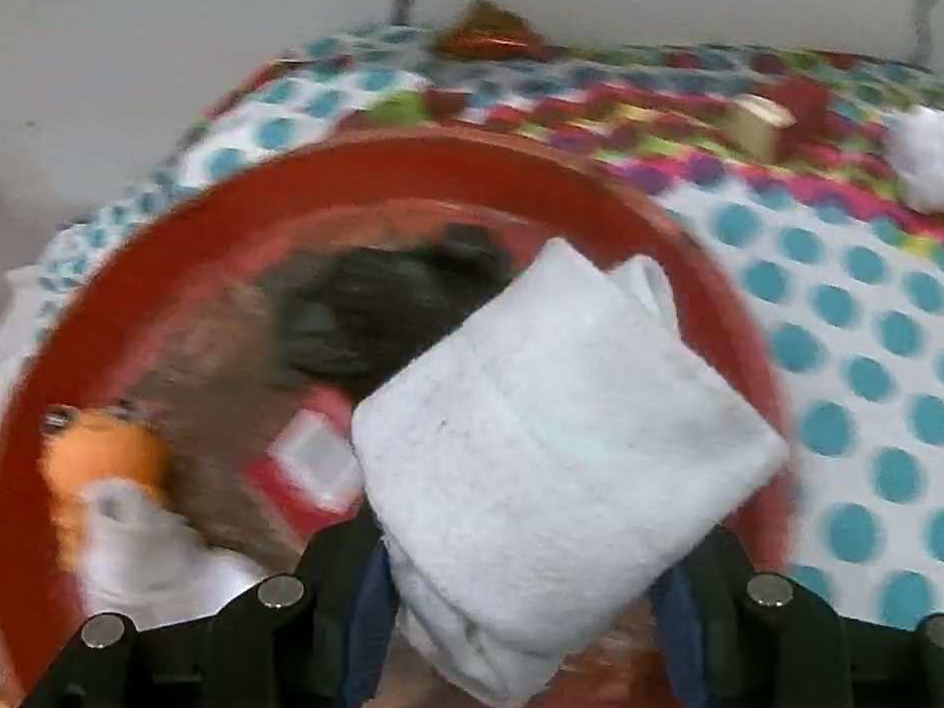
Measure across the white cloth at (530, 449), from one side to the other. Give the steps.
Physical size ≈ 4.7 cm
Edge pixels: (439, 343), (647, 586)
Size in the image = √((647 - 439)² + (586 - 343)²) = 320 px
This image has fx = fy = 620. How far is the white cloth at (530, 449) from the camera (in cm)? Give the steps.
Distance = focal length · physical size / size in the image = 620 · 4.7 / 320 = 9.1 cm
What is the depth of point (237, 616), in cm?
6.7
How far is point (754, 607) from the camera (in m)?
0.071
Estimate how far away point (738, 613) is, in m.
0.072
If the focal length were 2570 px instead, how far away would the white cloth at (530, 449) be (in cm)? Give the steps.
Distance = focal length · physical size / size in the image = 2570 · 4.7 / 320 = 37.7 cm
